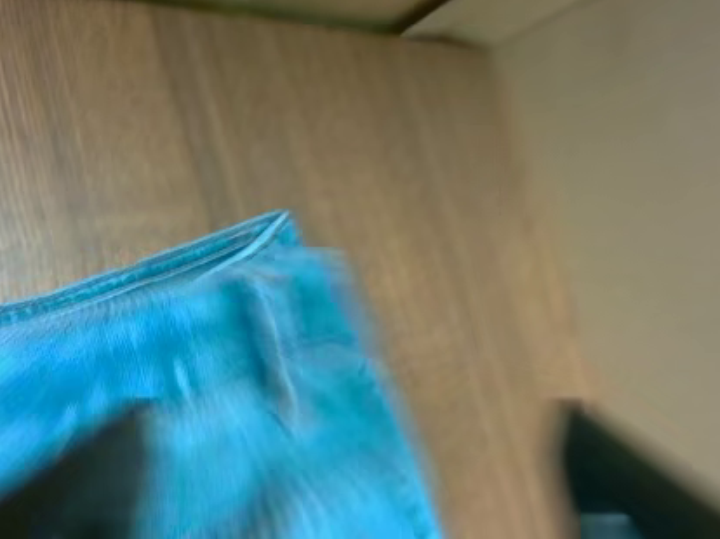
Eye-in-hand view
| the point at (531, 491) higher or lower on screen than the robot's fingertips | Lower |
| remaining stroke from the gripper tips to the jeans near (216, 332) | 12.1 cm |
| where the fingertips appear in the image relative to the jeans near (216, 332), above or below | Below |
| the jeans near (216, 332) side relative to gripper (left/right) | Left |
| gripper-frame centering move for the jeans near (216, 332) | Left: 5.9 cm, then down: 7.1 cm |
